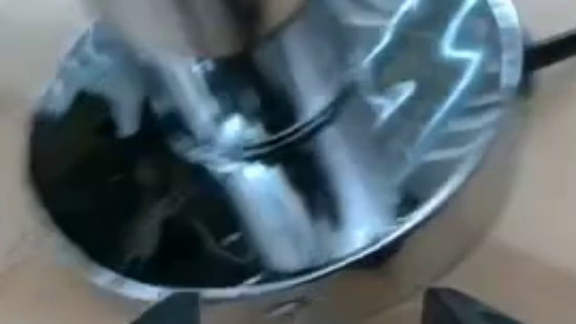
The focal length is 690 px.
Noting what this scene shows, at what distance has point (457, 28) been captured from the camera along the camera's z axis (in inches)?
5.10

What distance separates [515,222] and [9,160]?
0.387 ft

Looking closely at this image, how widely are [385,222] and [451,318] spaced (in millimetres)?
20

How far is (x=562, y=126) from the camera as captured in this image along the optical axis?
132mm

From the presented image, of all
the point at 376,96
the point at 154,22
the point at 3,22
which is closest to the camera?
the point at 154,22

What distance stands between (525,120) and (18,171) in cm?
11.5

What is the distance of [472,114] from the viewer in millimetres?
120

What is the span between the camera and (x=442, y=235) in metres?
0.117

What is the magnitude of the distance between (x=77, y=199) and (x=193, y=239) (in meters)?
0.027

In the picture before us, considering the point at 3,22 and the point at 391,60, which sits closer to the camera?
the point at 391,60

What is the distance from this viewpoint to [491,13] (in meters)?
0.129

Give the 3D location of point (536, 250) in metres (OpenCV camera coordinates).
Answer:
(0.042, 0.015, 0.119)

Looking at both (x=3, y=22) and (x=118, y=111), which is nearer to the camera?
(x=118, y=111)

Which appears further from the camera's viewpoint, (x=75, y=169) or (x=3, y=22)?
(x=3, y=22)

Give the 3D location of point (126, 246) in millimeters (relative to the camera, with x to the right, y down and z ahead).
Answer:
(-29, 15, 124)

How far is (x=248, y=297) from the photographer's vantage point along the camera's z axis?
114 mm

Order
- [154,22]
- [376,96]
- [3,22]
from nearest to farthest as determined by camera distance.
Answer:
1. [154,22]
2. [376,96]
3. [3,22]

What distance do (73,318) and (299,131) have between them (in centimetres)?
5.9

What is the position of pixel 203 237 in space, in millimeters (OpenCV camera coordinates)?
(-15, 13, 121)

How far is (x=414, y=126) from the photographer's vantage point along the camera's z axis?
4.77 inches

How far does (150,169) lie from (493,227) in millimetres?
63

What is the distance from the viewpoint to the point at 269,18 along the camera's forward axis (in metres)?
0.109

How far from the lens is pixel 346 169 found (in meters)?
0.120
